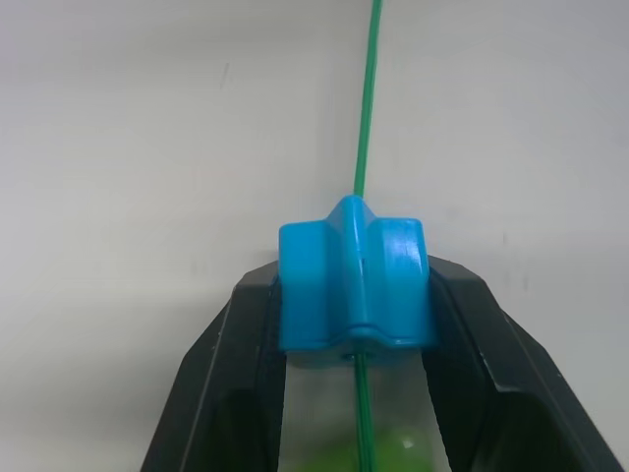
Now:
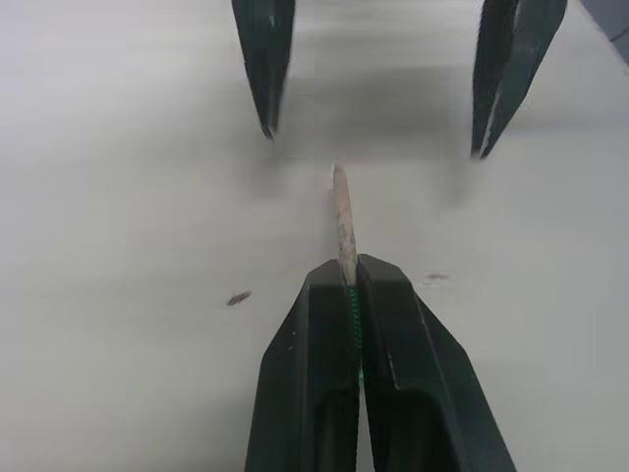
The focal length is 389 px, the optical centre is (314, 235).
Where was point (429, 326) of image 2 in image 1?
on the gripper
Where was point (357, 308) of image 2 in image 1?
on the gripper
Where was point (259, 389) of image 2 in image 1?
on the gripper
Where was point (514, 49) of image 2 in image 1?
out of view
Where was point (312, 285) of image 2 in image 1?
on the gripper
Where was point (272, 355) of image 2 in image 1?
on the gripper
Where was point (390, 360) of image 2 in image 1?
on the gripper
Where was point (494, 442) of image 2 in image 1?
on the gripper
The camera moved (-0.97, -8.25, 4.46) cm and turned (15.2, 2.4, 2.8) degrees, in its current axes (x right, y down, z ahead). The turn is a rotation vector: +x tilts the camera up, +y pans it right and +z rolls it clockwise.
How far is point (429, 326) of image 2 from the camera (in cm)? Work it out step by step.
Same point in image 1: it moves with the camera, so can't triangulate
Estimated depth ≈ 6.8 cm
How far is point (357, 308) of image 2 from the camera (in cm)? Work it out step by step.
Same point in image 1: it moves with the camera, so can't triangulate
Estimated depth ≈ 8.0 cm
